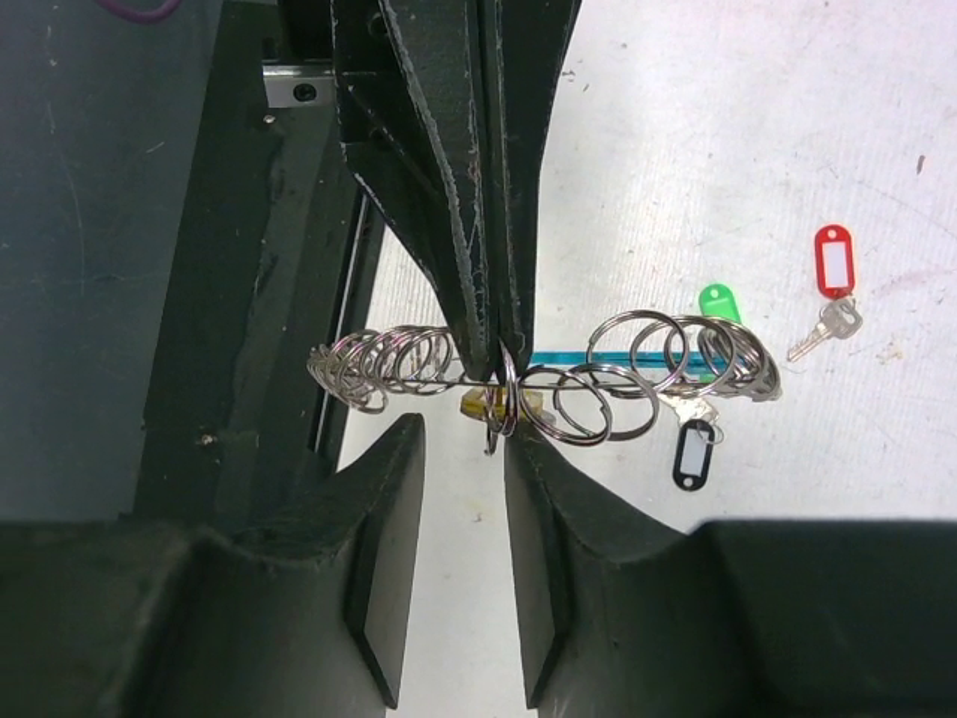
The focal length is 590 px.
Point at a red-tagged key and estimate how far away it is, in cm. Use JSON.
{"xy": [832, 243], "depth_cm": 38.5}
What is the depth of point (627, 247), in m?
0.403
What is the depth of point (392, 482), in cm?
9.8
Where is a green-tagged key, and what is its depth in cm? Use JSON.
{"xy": [715, 299], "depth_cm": 39.2}
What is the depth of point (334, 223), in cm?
43.2
